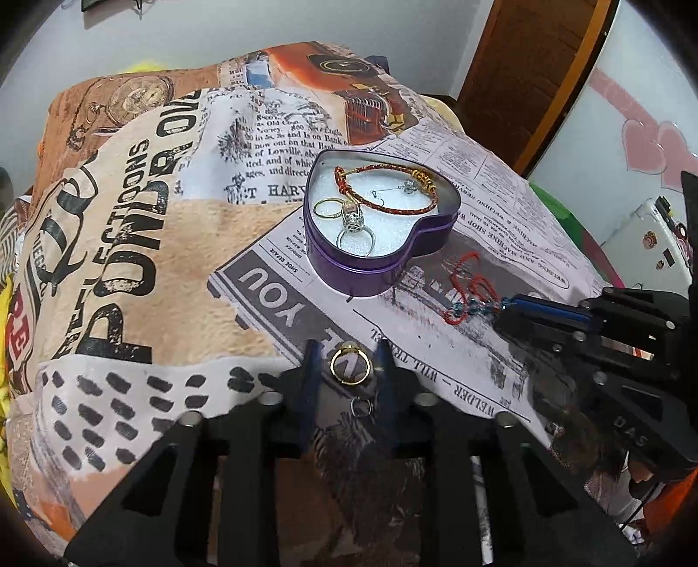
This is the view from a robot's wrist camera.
1. Distance of the surface at x=333, y=354 from the lens? Roughly is fine. Spell it out.
thirteen centimetres
2. Farther one, the surface at x=485, y=226 or the surface at x=548, y=404?
the surface at x=485, y=226
3. Length of the straight line joining the surface at x=522, y=104 and the surface at x=131, y=354? Roughly is fine. Spell it out.
two hundred three centimetres
4. Which one is more distant from the lens: the surface at x=559, y=363 or the surface at x=522, y=104?
the surface at x=522, y=104
